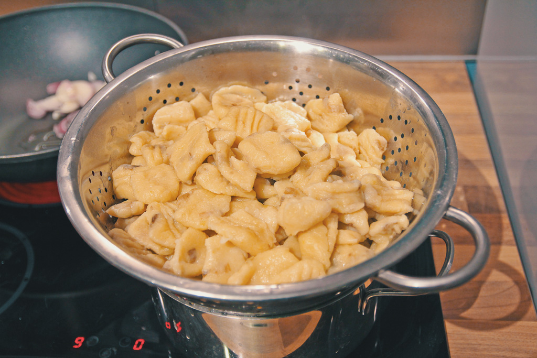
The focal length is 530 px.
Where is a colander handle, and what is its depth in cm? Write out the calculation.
Position in the image: (451, 276)
Endpoints: (395, 293), (486, 233)
Size in the image = √((486 - 395)² + (293 - 233)²) = 109 px
Actual size ≈ 5.6 cm
Distance = focal length · actual size / size in the image = 530 · 5.6 / 109 = 27.2 cm
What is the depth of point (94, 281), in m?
0.402
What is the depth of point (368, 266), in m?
0.274
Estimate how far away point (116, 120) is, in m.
0.383
